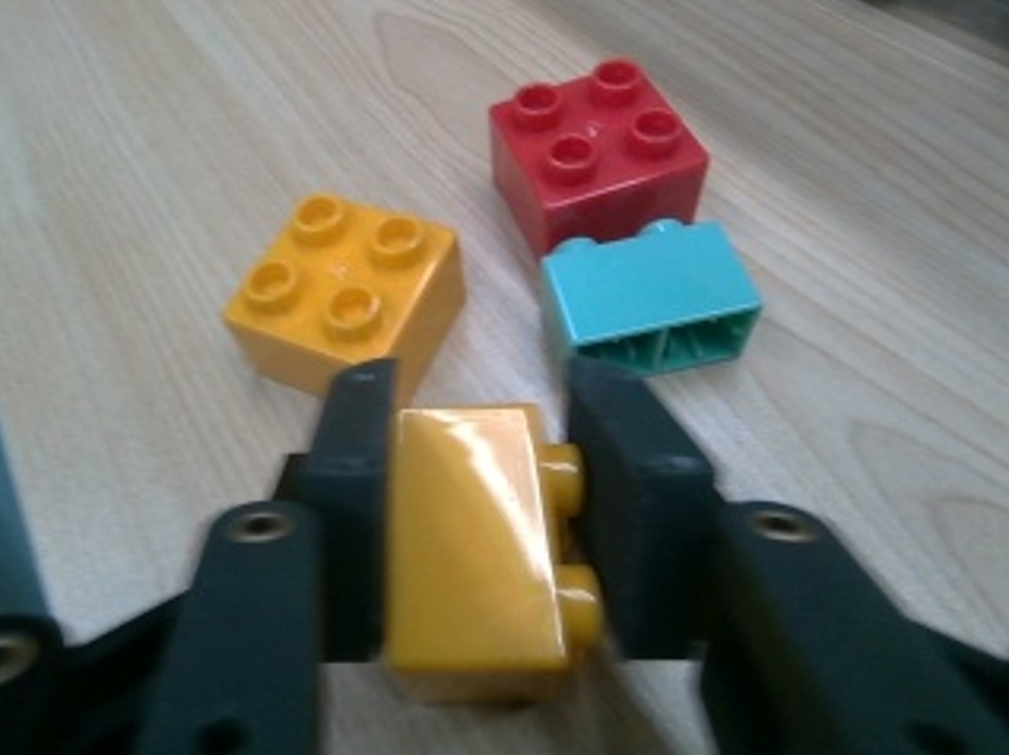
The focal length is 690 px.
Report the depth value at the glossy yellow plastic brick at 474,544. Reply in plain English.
The photo places the glossy yellow plastic brick at 474,544 at a depth of 7.6cm.
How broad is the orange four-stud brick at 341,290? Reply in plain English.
A grasp on the orange four-stud brick at 341,290 requires a jaw opening of about 3.4cm.
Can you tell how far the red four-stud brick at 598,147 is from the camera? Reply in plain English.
The red four-stud brick at 598,147 is at a depth of 12.6cm.
